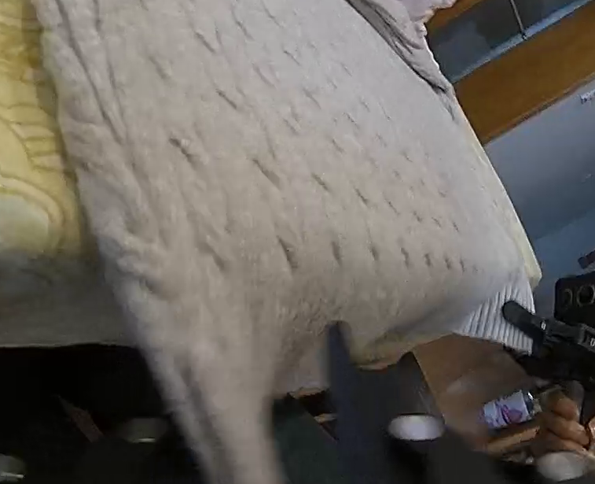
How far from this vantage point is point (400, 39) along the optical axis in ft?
1.343

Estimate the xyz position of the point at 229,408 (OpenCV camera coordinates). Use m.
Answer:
(-0.011, 0.028, 0.078)

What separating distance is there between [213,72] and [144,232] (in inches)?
2.10

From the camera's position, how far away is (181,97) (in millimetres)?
93

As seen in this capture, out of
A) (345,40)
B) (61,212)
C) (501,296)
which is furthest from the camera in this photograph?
(501,296)

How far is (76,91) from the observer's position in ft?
0.228

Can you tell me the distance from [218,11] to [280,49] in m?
0.031

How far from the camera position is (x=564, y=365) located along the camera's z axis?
0.371m

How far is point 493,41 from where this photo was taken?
1726mm

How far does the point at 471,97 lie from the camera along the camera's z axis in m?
1.865

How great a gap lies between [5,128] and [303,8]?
185 millimetres

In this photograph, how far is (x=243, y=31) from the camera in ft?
0.446

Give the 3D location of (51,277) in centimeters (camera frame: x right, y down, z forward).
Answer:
(-3.9, 0.6, 6.9)

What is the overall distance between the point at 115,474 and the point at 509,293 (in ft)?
1.143

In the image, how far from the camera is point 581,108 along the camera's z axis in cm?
182.1

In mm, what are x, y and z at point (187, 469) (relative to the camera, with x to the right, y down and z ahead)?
(-18, 39, 74)

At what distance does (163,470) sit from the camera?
0.072 m

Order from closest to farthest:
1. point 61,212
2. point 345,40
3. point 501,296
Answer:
point 61,212 < point 345,40 < point 501,296

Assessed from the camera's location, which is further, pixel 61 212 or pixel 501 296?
pixel 501 296

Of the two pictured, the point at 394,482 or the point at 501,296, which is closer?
the point at 394,482

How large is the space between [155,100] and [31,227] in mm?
36

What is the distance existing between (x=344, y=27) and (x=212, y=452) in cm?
25.4
